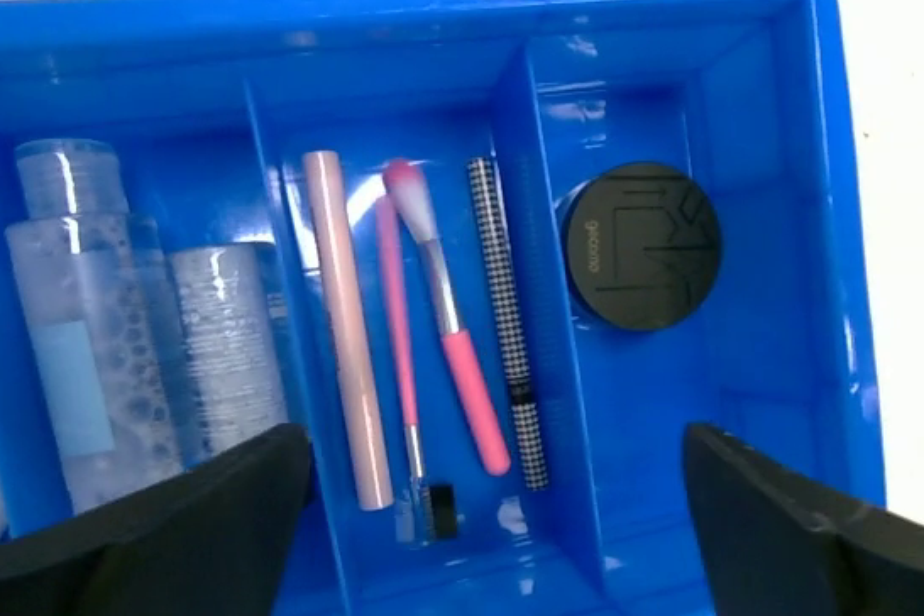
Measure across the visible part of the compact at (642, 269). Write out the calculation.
Real size ≈ 6.1 cm
Edge pixels: (642, 163), (642, 330)
Apparent size = 330 - 163 = 167 px
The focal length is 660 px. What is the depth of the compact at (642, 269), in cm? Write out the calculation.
Distance = focal length · real size / apparent size = 660 · 6.1 / 167 = 24.1 cm
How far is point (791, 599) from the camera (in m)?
0.092
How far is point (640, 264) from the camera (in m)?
0.242
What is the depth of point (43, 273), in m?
0.194
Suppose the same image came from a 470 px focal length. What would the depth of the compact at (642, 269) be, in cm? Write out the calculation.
Distance = focal length · real size / apparent size = 470 · 6.1 / 167 = 17.2 cm
